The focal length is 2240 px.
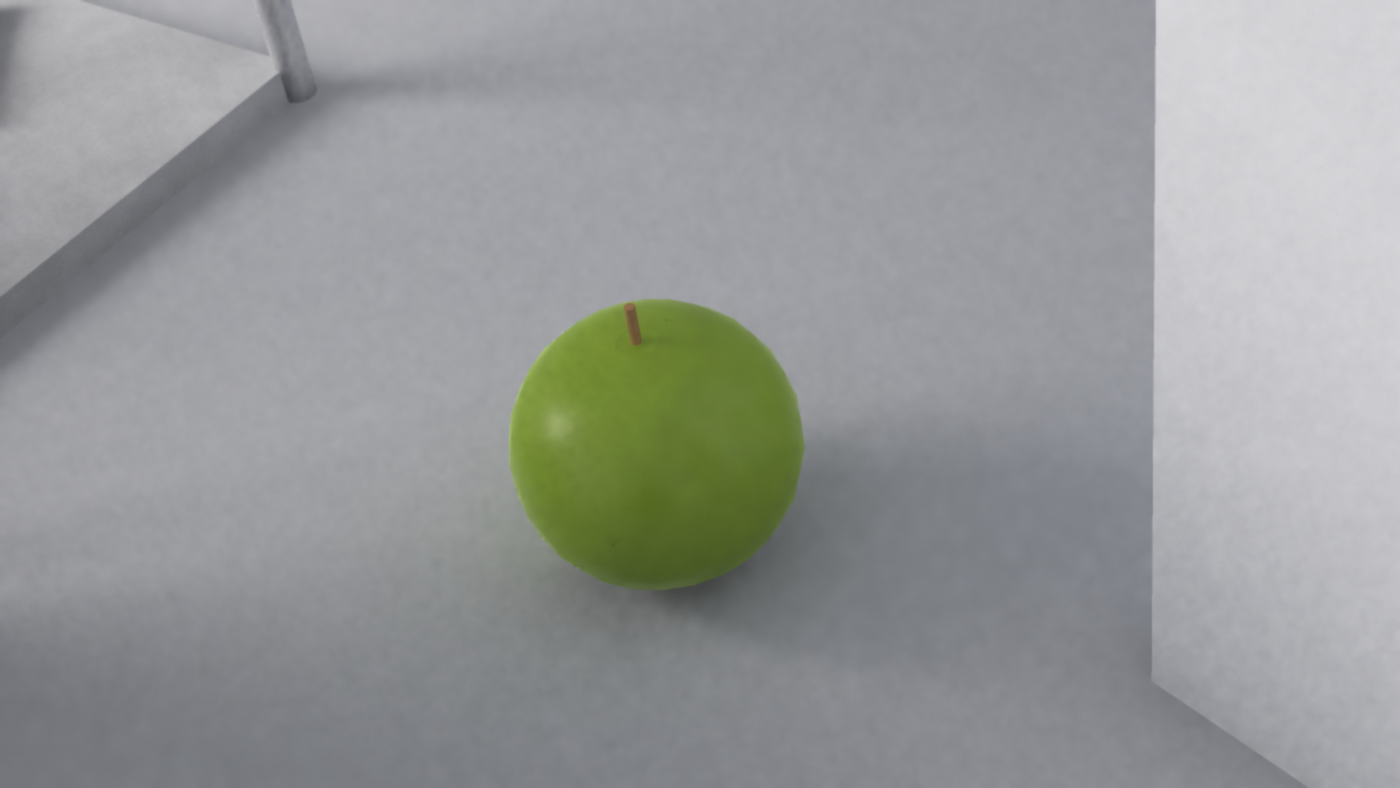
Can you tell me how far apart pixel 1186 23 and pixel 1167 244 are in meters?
0.048

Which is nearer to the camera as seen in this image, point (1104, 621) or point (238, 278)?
point (1104, 621)

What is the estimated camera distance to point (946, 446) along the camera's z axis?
54.5 centimetres

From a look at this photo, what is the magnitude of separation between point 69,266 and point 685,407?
24.0 cm

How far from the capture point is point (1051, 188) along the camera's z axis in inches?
24.19

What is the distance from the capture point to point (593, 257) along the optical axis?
0.618 metres

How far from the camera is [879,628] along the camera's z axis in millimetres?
504

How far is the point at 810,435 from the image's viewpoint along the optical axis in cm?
55.4

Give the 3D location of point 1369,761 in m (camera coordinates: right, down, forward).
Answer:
(0.130, 0.071, 0.436)

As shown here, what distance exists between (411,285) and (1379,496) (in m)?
0.306

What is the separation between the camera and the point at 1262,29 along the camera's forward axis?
354mm

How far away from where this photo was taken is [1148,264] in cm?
58.5

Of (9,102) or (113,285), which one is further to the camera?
(9,102)

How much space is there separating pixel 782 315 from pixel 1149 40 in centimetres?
15.6

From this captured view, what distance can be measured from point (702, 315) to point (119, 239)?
228mm

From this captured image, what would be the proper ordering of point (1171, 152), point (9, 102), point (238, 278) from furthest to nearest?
point (9, 102), point (238, 278), point (1171, 152)

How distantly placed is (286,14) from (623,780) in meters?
0.298

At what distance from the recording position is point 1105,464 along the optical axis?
0.533 m

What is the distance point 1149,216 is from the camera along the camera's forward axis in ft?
1.968

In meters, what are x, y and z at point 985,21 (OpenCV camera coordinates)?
(0.086, -0.113, 0.679)

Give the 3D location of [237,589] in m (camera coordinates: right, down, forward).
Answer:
(-0.111, 0.047, 0.540)

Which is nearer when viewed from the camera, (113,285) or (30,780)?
(30,780)

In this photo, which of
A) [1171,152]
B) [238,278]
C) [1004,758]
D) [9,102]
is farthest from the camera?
[9,102]
